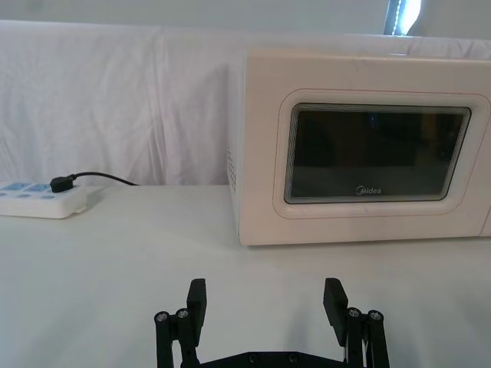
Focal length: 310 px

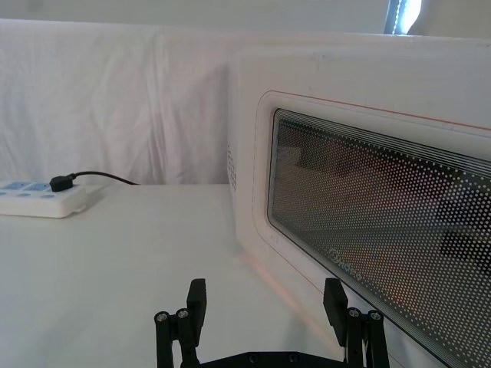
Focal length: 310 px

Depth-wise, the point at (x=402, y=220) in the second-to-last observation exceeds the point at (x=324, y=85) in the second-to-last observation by 9 cm.
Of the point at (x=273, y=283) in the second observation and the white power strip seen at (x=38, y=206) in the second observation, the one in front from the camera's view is the point at (x=273, y=283) in the second observation.
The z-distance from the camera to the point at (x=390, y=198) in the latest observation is 19 cm.
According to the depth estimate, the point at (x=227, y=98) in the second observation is 65 cm from the camera.
